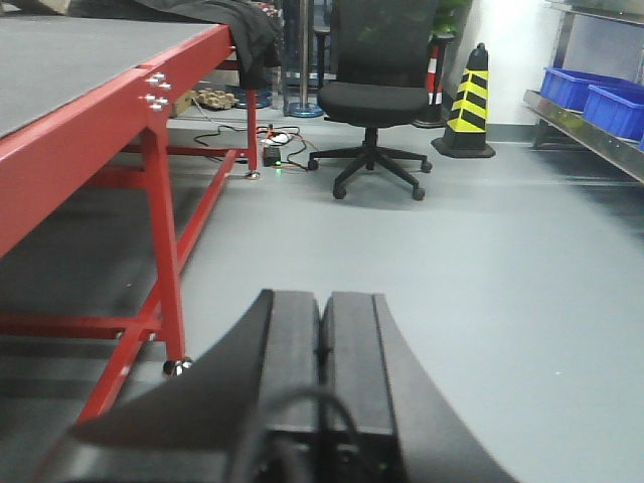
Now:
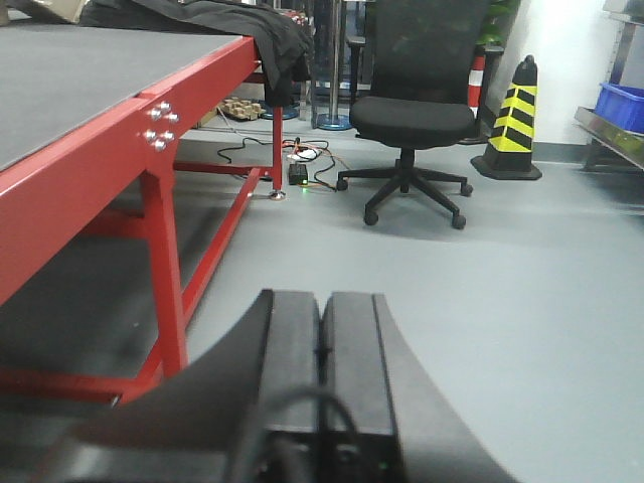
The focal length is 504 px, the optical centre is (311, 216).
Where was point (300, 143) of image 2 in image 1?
[273, 129]
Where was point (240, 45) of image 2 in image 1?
[217, 31]
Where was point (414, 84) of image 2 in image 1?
[376, 69]
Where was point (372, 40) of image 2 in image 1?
[338, 32]
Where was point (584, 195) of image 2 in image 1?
[531, 170]
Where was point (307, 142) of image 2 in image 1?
[279, 128]
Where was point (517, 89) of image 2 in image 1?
[471, 74]
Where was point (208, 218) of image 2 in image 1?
[189, 196]
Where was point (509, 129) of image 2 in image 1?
[465, 111]
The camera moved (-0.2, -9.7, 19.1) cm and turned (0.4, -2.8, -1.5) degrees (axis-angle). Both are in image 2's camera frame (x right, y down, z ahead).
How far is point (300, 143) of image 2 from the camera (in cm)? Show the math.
Same point in image 1: (273, 129)
Lens distortion: small
Without the rotation = (273, 129) rotated by (-0.4, 2.8, 1.5) degrees = (300, 132)
Parallax in y = 132 - 143 = -11 px
Pixels from centre = 132 - 216 = -84 px
Depth = (focal length × move down - pixels from centre × move ahead) / parallax = (504 × (-9.7) - (-84) × 19.1) / (-11) = (-4888.8 - (-1604.4)) / (-11) = -3284.4 / (-11) = 298.6 cm
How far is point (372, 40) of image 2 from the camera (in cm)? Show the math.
Same point in image 1: (338, 32)
Lens distortion: small
Without the rotation = (338, 32) rotated by (-0.4, 2.8, 1.5) degrees = (367, 36)
Parallax in x = 367 - 372 = -5 px, too small to triangulate
Estimated depth ≈ 233.0 cm
